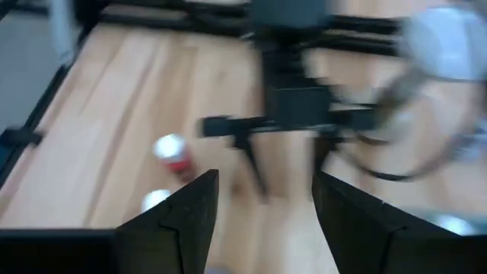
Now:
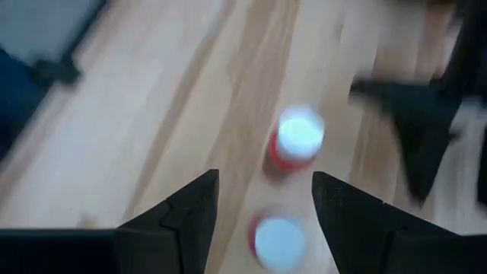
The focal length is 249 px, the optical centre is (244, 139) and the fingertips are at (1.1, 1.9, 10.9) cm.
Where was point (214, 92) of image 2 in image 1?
[139, 132]
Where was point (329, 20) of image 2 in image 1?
[215, 71]
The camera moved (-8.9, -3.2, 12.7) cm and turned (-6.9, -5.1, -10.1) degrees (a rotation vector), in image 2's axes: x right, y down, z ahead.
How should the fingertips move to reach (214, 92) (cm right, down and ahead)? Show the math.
Same point in image 1: (139, 132)
Lens distortion: small
Corrected for the turn = (139, 132) rotated by (6.9, 5.1, 10.1) degrees = (168, 86)
Shift in x = 168 - 214 = -46 px
Pixels from centre = 168 - 244 = -76 px
Depth = (focal length * move right - pixels from centre * move ahead) / shift = (249 * (-8.9) - (-76) * 12.7) / (-46) = (-2216.1 - (-965.2)) / (-46) = -1250.9 / (-46) = 27.2 cm
Right of the camera = (x - centre x) * depth / focal length = (214 - 244) * 27.2 / 249 = -3.3 cm
Down from the camera = (y - centre y) * depth / focal length = (92 - 139) * 27.2 / 249 = -5.1 cm
From the fingertips = (right, down, depth) - fingertips = (-3.3, -5.1, 27.2) - (1.1, 1.9, 10.9) = (-4.4, -7.0, 16.3) cm
Between the fingers? no
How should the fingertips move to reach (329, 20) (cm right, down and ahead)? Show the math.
Same point in image 1: (215, 71)
Lens distortion: small
Corrected for the turn = (215, 71) rotated by (6.9, 5.1, 10.1) degrees = (252, 36)
Shift in x = 252 - 329 = -77 px
Pixels from centre = 252 - 244 = 8 px
Depth = (focal length * move right - pixels from centre * move ahead) / shift = (249 * (-8.9) - 8 * 12.7) / (-77) = (-2216.1 - 101.6) / (-77) = -2317.7 / (-77) = 30.1 cm
Right of the camera = (x - centre x) * depth / focal length = (329 - 244) * 30.1 / 249 = 10.3 cm
Down from the camera = (y - centre y) * depth / focal length = (20 - 139) * 30.1 / 249 = -14.4 cm
From the fingertips = (right, down, depth) - fingertips = (10.3, -14.4, 30.1) - (1.1, 1.9, 10.9) = (9.2, -16.3, 19.2) cm
Between the fingers? no
